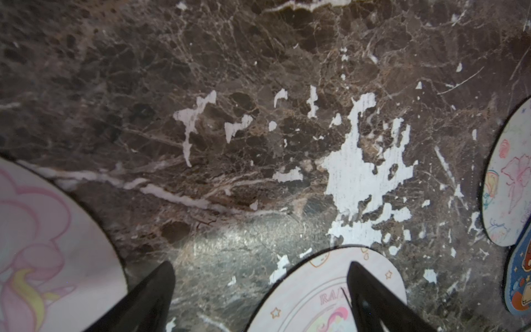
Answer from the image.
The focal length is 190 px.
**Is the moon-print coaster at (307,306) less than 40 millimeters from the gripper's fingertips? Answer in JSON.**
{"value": false}

